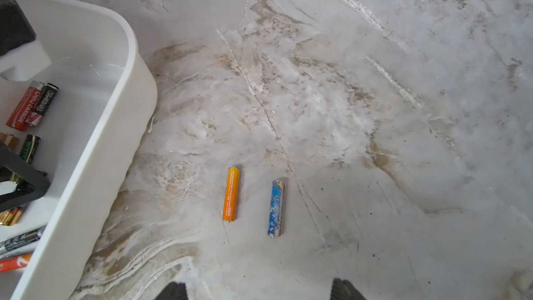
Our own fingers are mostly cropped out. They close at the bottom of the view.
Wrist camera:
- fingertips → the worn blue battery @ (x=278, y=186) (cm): 11
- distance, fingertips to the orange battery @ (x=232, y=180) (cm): 12
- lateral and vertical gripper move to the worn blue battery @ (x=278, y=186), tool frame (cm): right by 1 and down by 3
